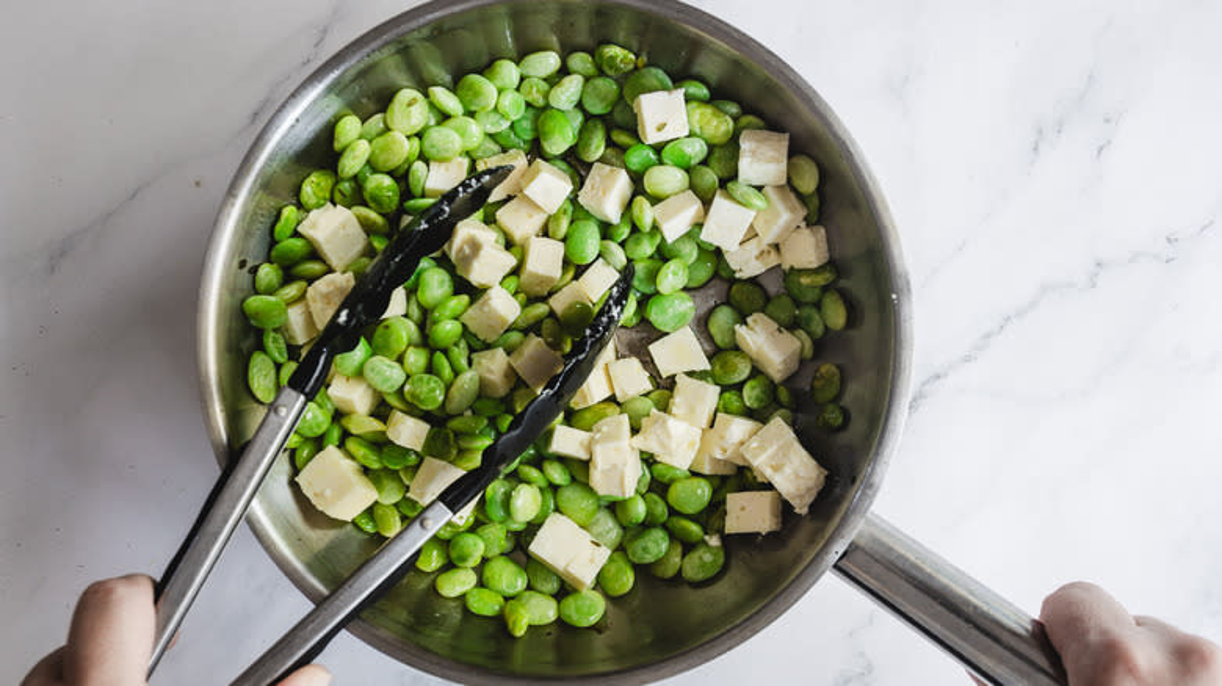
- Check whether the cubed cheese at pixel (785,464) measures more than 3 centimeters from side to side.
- no
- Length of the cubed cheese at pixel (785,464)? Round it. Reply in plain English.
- The span of the cubed cheese at pixel (785,464) along its longest direction is 4 centimeters.
